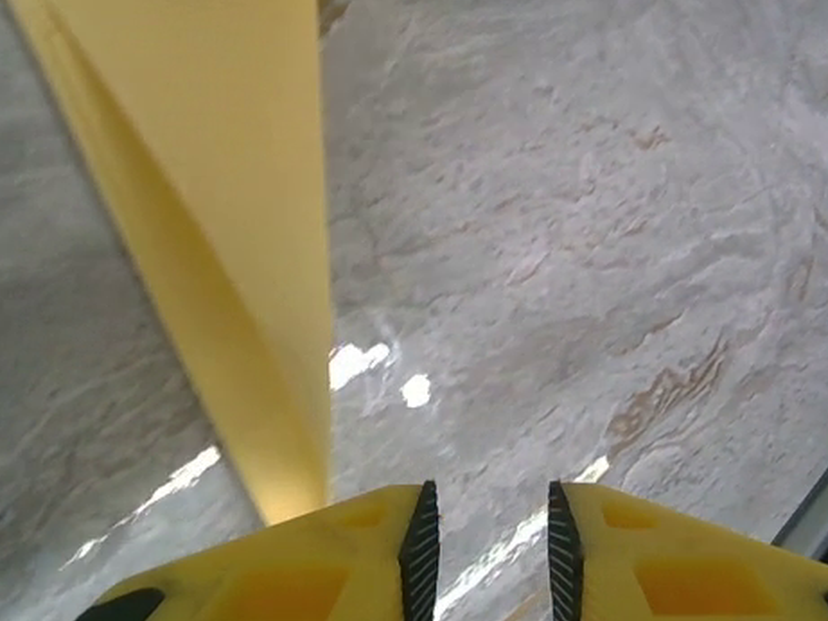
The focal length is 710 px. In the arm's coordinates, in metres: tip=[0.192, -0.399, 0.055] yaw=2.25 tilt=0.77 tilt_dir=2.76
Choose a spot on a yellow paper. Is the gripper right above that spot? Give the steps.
Yellow paper: at (164, 2)
Spot straight below the gripper: (341, 437)
Gap right in the image ≈ -0.027 m
Gap up in the image ≈ 0.070 m
Image right, in the arm's axes = (cos(yaw), sin(yaw)) = (cos(2.25), sin(2.25)) = (-0.628, 0.778)
Image up, in the arm's axes = (-sin(yaw), cos(yaw)) = (-0.778, -0.628)
Move = gap right × image right + gap up × image up = -0.027 × (-0.628, 0.778) + 0.070 × (-0.778, -0.628) = (-0.038, -0.065) m
New position = tip + move = (0.192, -0.399) + (-0.038, -0.065) = (0.154, -0.464) m
Length of the move = √((-0.038)² + (-0.065)²) = 0.075 m
Lined up (within 0.02 m)? 0.075 ≥ 0.02, so no
